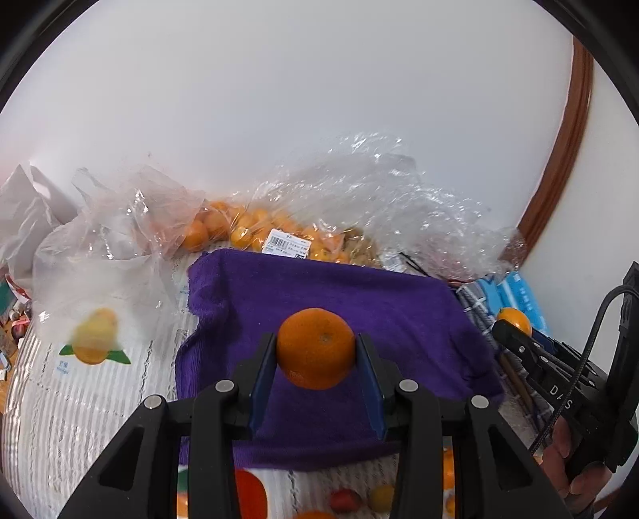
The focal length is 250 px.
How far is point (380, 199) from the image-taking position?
1.235ft

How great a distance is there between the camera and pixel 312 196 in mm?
356

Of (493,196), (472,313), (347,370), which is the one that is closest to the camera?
(347,370)

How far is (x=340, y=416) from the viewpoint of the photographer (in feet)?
0.626

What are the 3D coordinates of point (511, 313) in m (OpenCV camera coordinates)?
(0.170, 0.031, 0.162)

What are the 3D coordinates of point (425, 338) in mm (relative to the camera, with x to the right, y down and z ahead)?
(143, 80, 290)

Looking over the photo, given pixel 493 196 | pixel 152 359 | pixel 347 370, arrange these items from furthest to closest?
pixel 493 196
pixel 152 359
pixel 347 370

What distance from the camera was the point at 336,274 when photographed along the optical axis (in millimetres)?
301

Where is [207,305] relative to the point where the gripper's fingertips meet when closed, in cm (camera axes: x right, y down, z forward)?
(-9.2, -1.1, 6.3)

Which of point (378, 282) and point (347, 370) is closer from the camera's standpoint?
point (347, 370)

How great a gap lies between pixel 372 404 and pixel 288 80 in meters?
0.381

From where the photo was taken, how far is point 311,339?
10.6 centimetres

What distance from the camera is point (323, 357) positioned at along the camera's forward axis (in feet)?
0.341

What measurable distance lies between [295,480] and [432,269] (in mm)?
353

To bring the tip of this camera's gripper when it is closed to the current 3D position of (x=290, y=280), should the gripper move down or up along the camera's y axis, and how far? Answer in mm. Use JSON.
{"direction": "up", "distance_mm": 31}

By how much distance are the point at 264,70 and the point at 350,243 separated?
29.3 cm

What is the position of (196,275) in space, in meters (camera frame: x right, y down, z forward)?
(-0.122, -0.002, 0.231)

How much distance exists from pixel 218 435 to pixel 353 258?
307mm

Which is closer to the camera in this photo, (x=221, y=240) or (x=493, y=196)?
(x=221, y=240)

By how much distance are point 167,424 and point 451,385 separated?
28.7 cm

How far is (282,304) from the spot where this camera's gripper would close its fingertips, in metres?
0.143

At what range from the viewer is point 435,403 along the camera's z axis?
0.213ft

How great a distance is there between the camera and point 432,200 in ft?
1.253

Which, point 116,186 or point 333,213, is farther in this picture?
point 333,213

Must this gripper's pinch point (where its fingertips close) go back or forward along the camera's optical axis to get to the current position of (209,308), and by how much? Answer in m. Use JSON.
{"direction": "forward", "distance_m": 0.061}

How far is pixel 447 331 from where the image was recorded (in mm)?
306

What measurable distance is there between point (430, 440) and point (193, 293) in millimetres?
210
